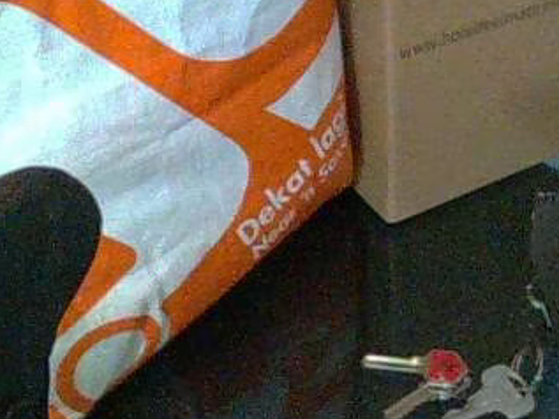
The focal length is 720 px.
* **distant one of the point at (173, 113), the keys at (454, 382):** keys at (454, 382)
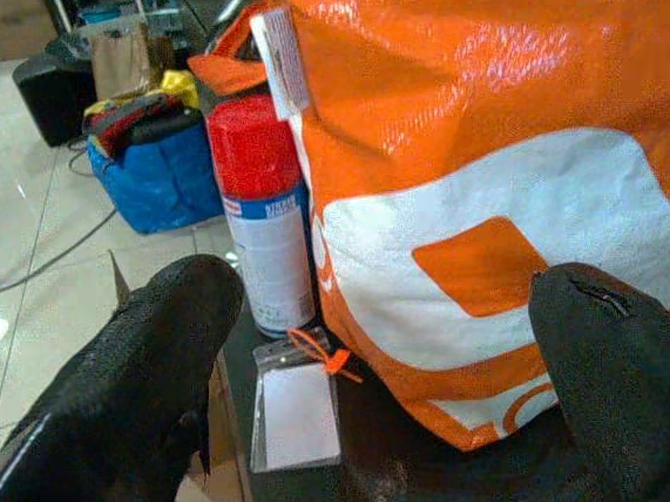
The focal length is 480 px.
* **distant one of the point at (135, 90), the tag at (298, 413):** point at (135, 90)
